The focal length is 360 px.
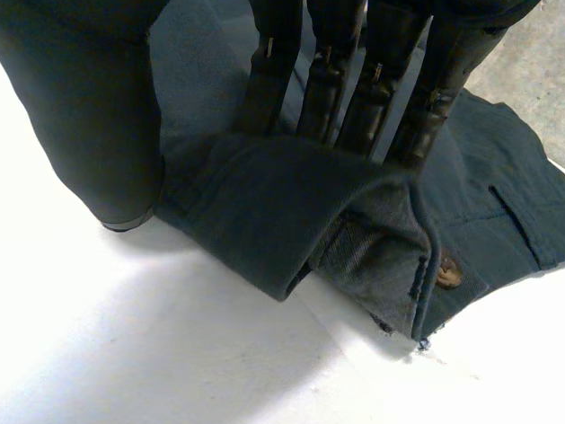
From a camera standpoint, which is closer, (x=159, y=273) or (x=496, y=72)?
(x=159, y=273)

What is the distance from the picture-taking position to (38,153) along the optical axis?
0.12m

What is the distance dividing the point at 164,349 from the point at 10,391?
0.03 meters

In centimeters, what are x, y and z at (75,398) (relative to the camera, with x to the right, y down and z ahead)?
(-4.4, 4.0, 7.5)

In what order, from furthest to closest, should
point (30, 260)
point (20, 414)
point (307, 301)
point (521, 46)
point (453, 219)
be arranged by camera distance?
point (521, 46) > point (453, 219) > point (307, 301) > point (30, 260) > point (20, 414)

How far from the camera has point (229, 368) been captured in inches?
3.67

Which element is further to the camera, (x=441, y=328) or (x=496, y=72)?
(x=496, y=72)

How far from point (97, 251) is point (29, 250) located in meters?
0.02

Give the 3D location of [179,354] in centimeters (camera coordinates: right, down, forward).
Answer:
(-2.7, 3.7, 9.1)

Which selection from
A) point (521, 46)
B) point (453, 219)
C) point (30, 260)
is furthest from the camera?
point (521, 46)

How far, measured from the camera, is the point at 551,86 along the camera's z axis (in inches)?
19.19

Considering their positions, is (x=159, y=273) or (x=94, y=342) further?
(x=159, y=273)

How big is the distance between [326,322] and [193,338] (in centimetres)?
4.5

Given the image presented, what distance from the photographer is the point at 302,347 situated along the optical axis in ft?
0.35

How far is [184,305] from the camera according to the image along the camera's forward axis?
0.331ft

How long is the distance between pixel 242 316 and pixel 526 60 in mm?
588

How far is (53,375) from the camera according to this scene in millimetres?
76

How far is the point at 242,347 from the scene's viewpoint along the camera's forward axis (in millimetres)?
99

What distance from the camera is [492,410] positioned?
0.389 feet

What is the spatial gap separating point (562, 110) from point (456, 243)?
44.3 centimetres

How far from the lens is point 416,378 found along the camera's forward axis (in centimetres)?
11.6

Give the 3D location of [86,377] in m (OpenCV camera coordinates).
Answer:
(-0.044, 0.037, 0.078)
